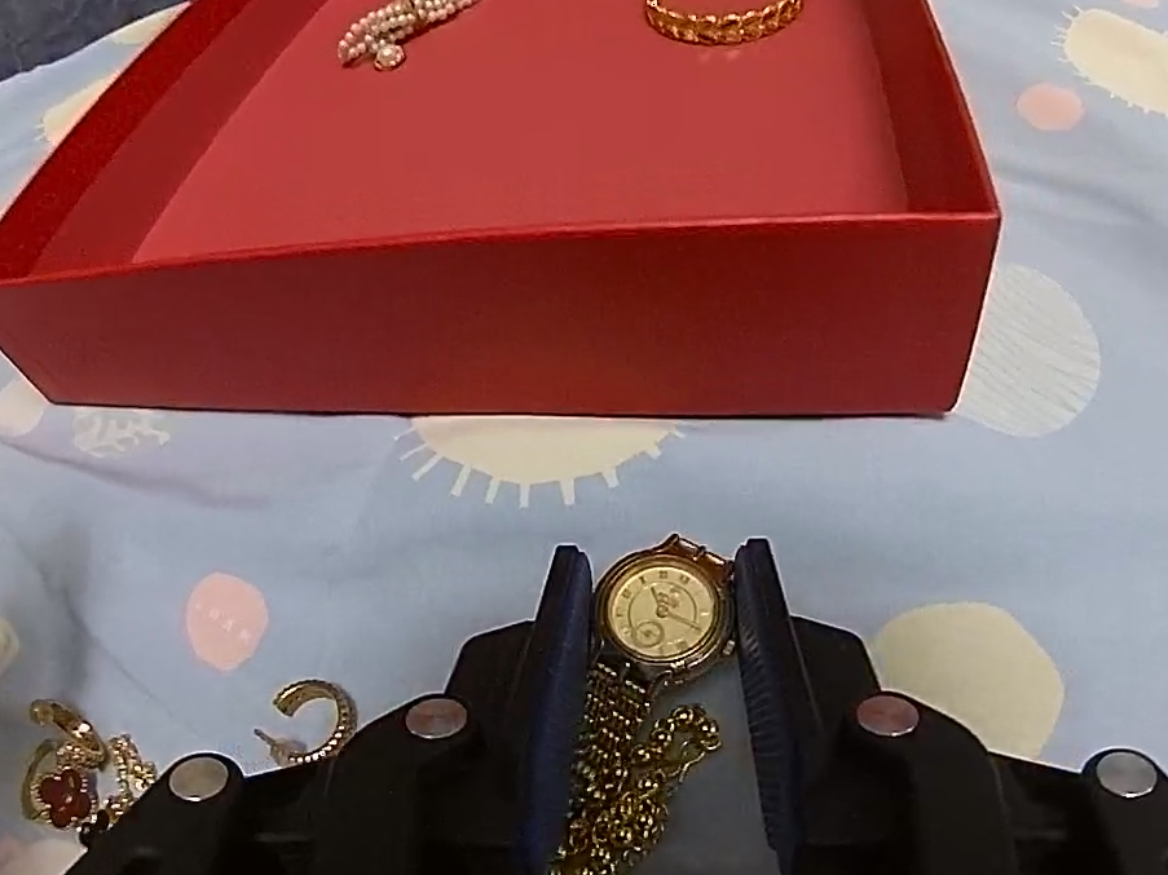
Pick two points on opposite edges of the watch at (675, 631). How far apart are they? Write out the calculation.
Physical size ≈ 2.2 cm
Edges: (639, 551), (696, 676)
Size in the image = √((696 - 639)² + (676 - 551)²) = 137 px
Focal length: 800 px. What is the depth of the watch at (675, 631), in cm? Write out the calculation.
Depth = focal length · physical size / size in the image = 800 · 2.2 / 137 = 12.8 cm
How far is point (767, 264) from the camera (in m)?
0.12
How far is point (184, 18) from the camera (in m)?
0.23
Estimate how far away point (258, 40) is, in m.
0.28
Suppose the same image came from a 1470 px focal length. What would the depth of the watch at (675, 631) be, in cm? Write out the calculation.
Depth = focal length · physical size / size in the image = 1470 · 2.2 / 137 = 23.6 cm
